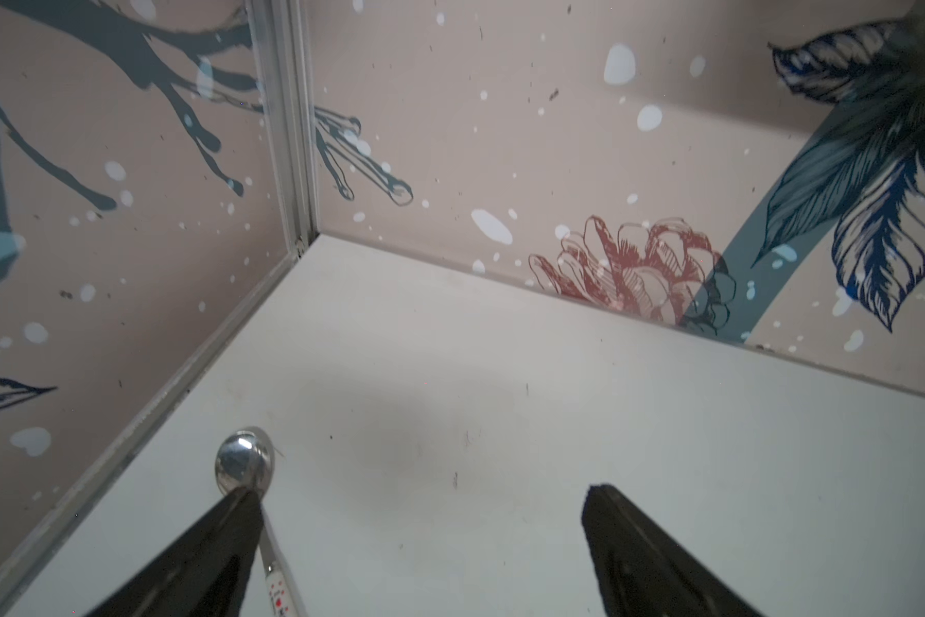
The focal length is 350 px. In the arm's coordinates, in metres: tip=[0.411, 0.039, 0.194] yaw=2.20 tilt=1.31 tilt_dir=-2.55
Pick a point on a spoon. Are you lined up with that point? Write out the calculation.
Spoon: pixel (243, 460)
Spot straight below the gripper: below the image
Offset right in the image: about -0.117 m
Offset up in the image: about 0.086 m
Image right, in the arm's axes = (cos(yaw), sin(yaw)) = (cos(2.20), sin(2.20)) = (-0.589, 0.808)
Image up, in the arm's axes = (-sin(yaw), cos(yaw)) = (-0.808, -0.589)
Move = offset right * image right + offset up * image up = -0.117 * (-0.589, 0.808) + 0.086 * (-0.808, -0.589) = (-0.001, -0.145) m
New position = tip + move = (0.411, 0.039) + (-0.001, -0.145) = (0.410, -0.106) m
Distance to move = sqrt((-0.001)^2 + (-0.145)^2) = 0.145 m
Lined up (within 0.02 m)? 0.145 >= 0.02, so no
